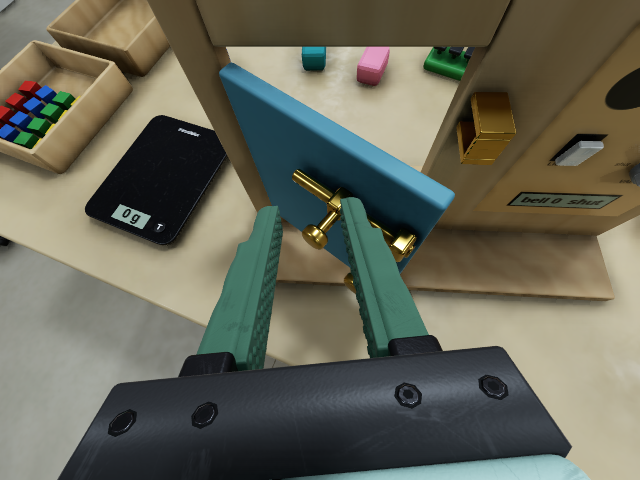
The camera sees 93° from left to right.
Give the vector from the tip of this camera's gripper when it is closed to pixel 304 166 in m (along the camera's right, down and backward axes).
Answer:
(-0.006, -0.041, -0.057)

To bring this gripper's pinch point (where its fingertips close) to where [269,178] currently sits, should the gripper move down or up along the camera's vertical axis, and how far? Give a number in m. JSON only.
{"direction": "up", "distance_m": 0.047}

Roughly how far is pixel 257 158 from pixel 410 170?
0.159 metres

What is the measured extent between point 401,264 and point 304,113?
5.39 inches

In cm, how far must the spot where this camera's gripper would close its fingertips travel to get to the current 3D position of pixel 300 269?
26.5

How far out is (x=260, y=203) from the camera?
1.324 ft

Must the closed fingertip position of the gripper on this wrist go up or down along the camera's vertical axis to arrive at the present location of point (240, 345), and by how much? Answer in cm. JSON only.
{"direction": "down", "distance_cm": 4.2}

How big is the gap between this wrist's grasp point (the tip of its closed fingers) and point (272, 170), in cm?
12.5

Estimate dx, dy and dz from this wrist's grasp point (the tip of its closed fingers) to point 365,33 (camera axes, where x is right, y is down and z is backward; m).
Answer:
(0.033, -0.115, -0.020)

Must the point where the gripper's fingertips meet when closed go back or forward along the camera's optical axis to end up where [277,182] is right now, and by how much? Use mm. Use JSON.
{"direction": "forward", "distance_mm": 124}

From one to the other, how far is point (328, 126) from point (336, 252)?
181 millimetres

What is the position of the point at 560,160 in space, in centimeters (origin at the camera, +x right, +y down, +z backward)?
(21.6, -7.1, -27.2)

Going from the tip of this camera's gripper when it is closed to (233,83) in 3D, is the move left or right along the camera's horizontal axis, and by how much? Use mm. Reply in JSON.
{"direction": "left", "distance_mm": 52}

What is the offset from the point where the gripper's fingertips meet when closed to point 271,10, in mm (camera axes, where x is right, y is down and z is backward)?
(-24, -123, -12)

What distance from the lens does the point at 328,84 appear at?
1.916ft

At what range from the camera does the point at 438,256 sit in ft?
1.390

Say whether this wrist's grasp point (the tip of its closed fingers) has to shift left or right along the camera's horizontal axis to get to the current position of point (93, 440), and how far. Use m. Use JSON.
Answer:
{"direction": "left", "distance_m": 0.035}

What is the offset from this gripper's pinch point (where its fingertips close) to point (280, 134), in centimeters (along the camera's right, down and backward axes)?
(-2.2, -6.0, -4.3)

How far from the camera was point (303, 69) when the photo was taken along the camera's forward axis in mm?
603

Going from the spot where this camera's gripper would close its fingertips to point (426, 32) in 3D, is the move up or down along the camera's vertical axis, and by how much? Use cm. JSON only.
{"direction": "up", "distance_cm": 11.3}
